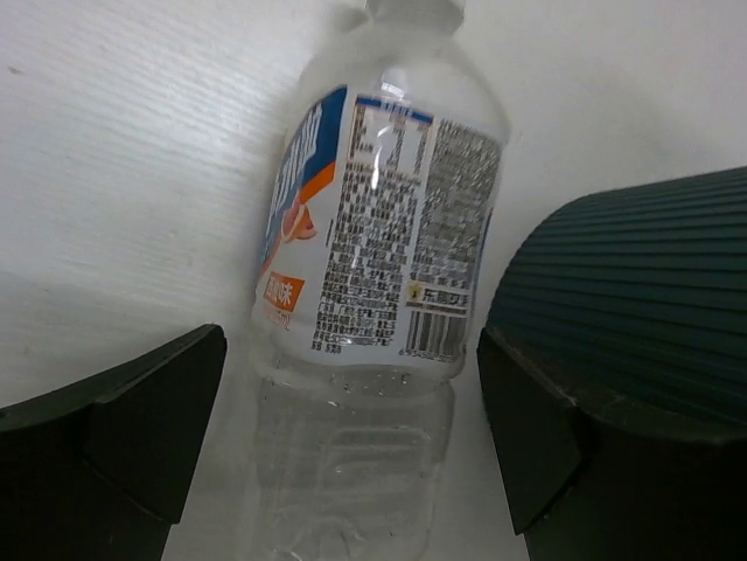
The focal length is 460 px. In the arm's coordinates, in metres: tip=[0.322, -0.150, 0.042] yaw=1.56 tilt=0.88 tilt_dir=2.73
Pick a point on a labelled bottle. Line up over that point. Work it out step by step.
Labelled bottle: pixel (390, 172)
Where the gripper would land: (348, 336)
Offset right in the image ≈ 0.000 m
Offset up in the image ≈ 0.049 m
Image right, in the arm's axes = (cos(yaw), sin(yaw)) = (cos(1.56), sin(1.56)) = (0.011, 1.000)
Image up, in the arm's axes = (-sin(yaw), cos(yaw)) = (-1.000, 0.011)
Move = offset right × image right + offset up × image up = 0.000 × (0.011, 1.000) + 0.049 × (-1.000, 0.011) = (-0.049, 0.001) m
Target = tip + move = (0.322, -0.150) + (-0.049, 0.001) = (0.273, -0.149) m
Distance to move = √((-0.049)² + 0.001²) = 0.049 m
Lined up before the move (within 0.02 m)? 0.049 ≥ 0.02, so no
